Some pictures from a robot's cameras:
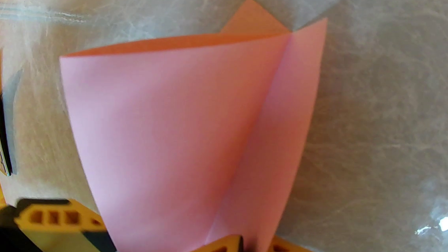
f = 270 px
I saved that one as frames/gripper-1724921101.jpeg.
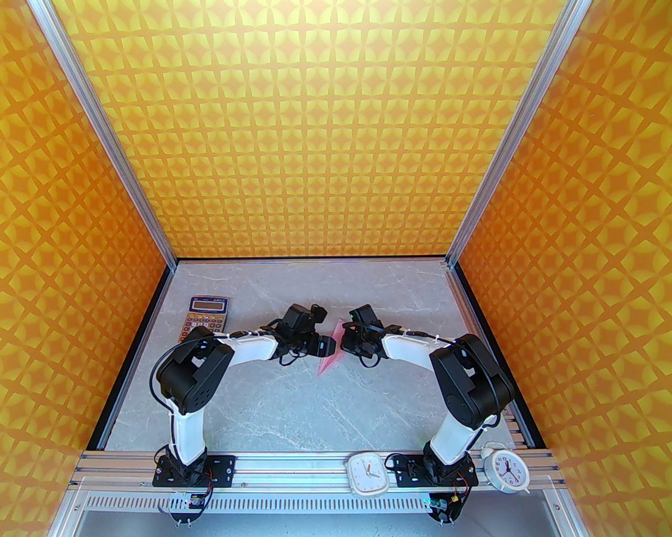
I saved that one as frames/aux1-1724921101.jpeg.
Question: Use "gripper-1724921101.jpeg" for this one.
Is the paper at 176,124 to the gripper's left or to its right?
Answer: Left, no doubt.

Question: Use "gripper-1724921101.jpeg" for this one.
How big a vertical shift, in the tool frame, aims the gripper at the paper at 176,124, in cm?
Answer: Nudge it 4.5 centimeters up.

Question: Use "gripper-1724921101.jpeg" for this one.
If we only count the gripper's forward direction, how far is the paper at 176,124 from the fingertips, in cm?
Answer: 0.8 centimeters from the fingertips.

